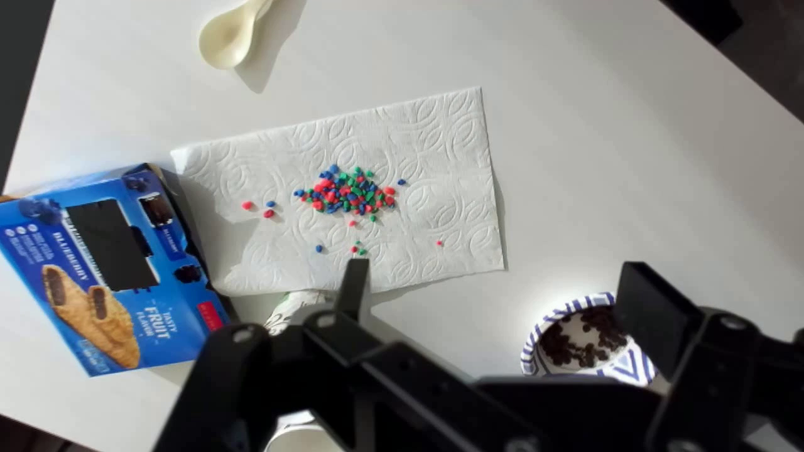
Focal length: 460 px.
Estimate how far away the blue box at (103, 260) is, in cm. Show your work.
Physical size: about 20.0 cm
Opposite edges: (67, 183), (152, 366)
Apparent size = sqrt((152 - 67)^2 + (366 - 183)^2) = 202 px
Depth = focal length * physical size / apparent size = 460 * 20.0 / 202 = 45.5 cm
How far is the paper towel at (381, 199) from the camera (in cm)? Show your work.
Physical size: about 28.6 cm
Opposite edges: (199, 233), (494, 178)
Apparent size = sqrt((494 - 199)^2 + (233 - 178)^2) = 300 px
Depth = focal length * physical size / apparent size = 460 * 28.6 / 300 = 43.9 cm
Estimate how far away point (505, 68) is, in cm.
37.9
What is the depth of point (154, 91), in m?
0.39
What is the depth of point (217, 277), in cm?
44.4
